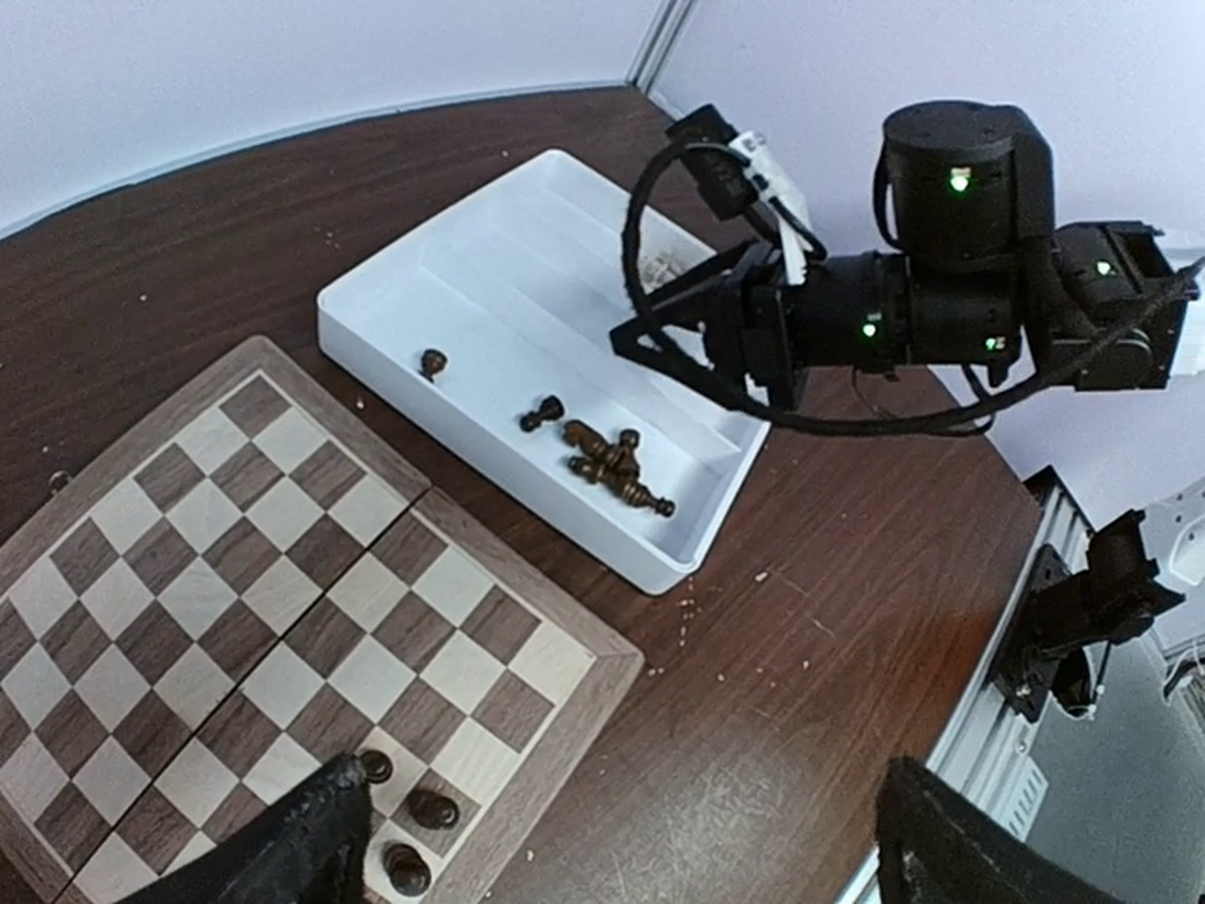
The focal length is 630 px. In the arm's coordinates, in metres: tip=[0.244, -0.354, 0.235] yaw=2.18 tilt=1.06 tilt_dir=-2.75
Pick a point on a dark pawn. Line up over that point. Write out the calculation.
Dark pawn: at (407, 871)
Where the gripper would land: (464, 820)
Gap right in the picture ≈ -0.024 m
Gap up in the picture ≈ -0.026 m
Picture right, in the arm's axes = (cos(yaw), sin(yaw)) = (cos(2.18), sin(2.18)) = (-0.572, 0.820)
Picture up, in the arm's axes = (-sin(yaw), cos(yaw)) = (-0.820, -0.572)
Move = gap right × picture right + gap up × picture up = -0.024 × (-0.572, 0.820) + (-0.026) × (-0.820, -0.572) = (0.035, -0.005) m
Goal = tip + move = (0.244, -0.354) + (0.035, -0.005) = (0.279, -0.359) m
Distance to move = √(0.035² + (-0.005)²) = 0.035 m
Lined up before moving (within 0.02 m)? 0.035 ≥ 0.02, so no
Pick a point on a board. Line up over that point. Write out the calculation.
Board: at (249, 601)
Where the gripper would land: (464, 820)
Gap right in the picture ≈ -0.114 m
Gap up in the picture ≈ 0.082 m
Picture right, in the arm's axes = (cos(yaw), sin(yaw)) = (cos(2.18), sin(2.18)) = (-0.572, 0.820)
Picture up, in the arm's axes = (-sin(yaw), cos(yaw)) = (-0.820, -0.572)
Move = gap right × picture right + gap up × picture up = -0.114 × (-0.572, 0.820) + 0.082 × (-0.820, -0.572) = (-0.002, -0.140) m
Goal = tip + move = (0.244, -0.354) + (-0.002, -0.140) = (0.242, -0.494) m
Distance to move = √((-0.002)² + (-0.140)²) = 0.140 m
Lined up before moving (within 0.02 m)? 0.140 ≥ 0.02, so no
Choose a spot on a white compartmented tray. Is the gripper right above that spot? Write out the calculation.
White compartmented tray: at (509, 283)
Where the gripper would land: (464, 820)
Gap right in the picture ≈ -0.014 m (measured parallel to the ground, though from here the point appears right of the landing spot)
Gap up in the picture ≈ 0.349 m
Picture right, in the arm's axes = (cos(yaw), sin(yaw)) = (cos(2.18), sin(2.18)) = (-0.572, 0.820)
Picture up, in the arm's axes = (-sin(yaw), cos(yaw)) = (-0.820, -0.572)
Move = gap right × picture right + gap up × picture up = -0.014 × (-0.572, 0.820) + 0.349 × (-0.820, -0.572) = (-0.278, -0.211) m
Goal = tip + move = (0.244, -0.354) + (-0.278, -0.211) = (-0.034, -0.565) m
Distance to move = √((-0.278)² + (-0.211)²) = 0.349 m
Lined up (within 0.02 m)? 0.349 ≥ 0.02, so no
